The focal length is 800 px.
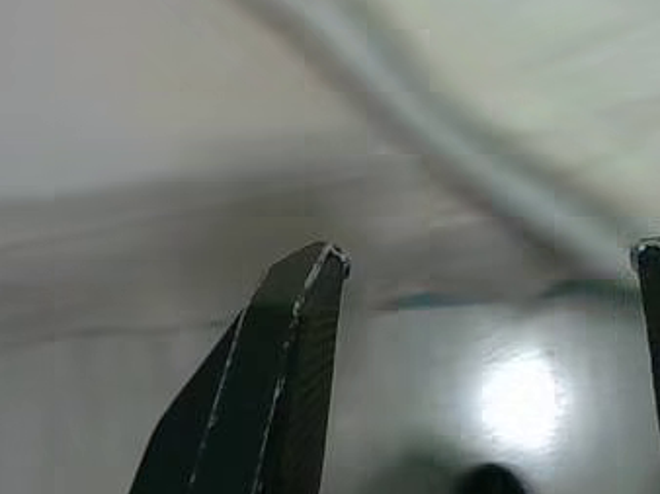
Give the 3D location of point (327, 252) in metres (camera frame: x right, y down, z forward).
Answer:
(0.000, 0.001, 0.104)

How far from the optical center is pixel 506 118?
0.961 ft

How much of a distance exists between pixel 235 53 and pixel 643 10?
0.557 feet

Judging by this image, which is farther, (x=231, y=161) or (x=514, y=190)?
(x=231, y=161)

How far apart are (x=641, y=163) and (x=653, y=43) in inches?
1.77

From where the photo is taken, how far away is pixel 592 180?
11.48 inches

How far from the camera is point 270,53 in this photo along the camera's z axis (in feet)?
1.112

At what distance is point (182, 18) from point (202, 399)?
11.78 inches

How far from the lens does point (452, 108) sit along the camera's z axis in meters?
0.302

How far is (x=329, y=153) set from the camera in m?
0.348

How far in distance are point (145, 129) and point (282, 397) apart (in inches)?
11.89

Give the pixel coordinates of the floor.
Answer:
[520,401]

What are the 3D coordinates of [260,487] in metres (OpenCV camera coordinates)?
(-0.006, 0.021, 0.072)

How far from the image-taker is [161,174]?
37.5 centimetres

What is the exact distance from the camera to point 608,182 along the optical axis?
0.290 metres

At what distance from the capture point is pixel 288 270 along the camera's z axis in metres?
0.099
